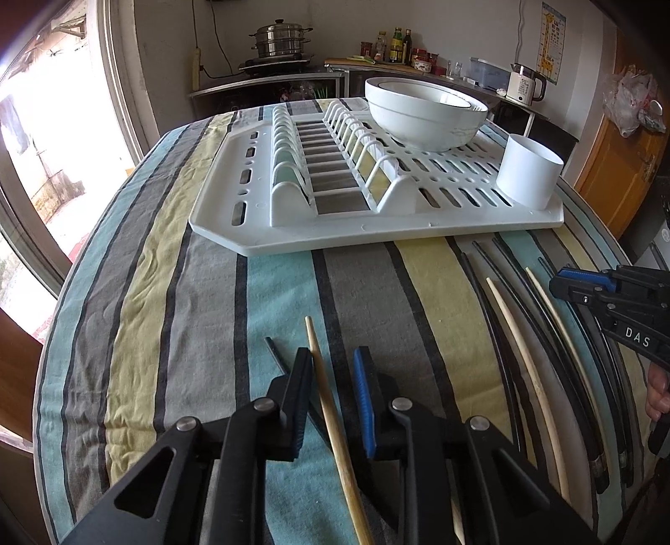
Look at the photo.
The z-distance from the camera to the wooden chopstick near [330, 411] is 0.110 m.
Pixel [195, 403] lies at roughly 0.113 m from the camera.
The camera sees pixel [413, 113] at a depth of 0.208 m.
